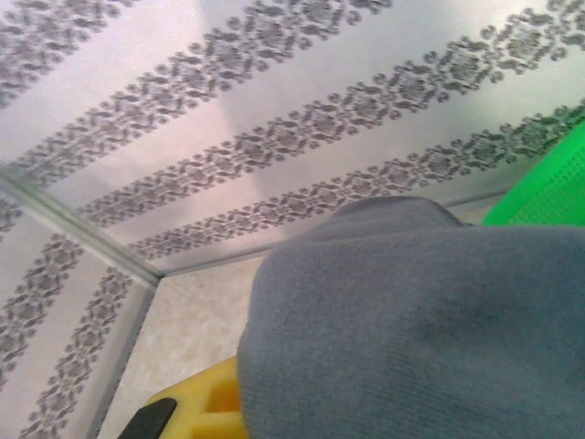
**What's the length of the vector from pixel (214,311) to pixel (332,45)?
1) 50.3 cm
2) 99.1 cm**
1

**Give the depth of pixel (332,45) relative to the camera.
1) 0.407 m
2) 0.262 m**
1

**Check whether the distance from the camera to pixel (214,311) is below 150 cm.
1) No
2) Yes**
2

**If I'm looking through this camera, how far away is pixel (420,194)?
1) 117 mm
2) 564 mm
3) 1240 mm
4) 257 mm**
2

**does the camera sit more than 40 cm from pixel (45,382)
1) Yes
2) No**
1

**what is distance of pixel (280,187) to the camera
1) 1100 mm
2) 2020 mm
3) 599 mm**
3

